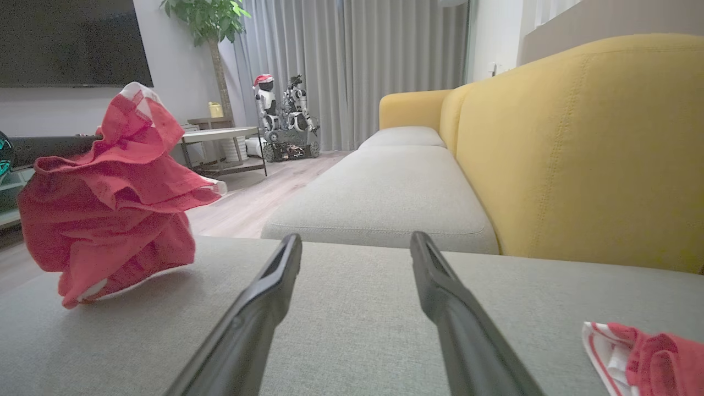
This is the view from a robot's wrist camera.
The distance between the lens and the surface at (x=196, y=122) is 2762 mm.
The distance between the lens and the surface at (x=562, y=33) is 990 mm.
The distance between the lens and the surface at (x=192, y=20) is 2764 mm.
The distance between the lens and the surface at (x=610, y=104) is 374 mm.
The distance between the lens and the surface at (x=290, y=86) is 3353 mm.
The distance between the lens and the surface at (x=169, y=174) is 296 mm.
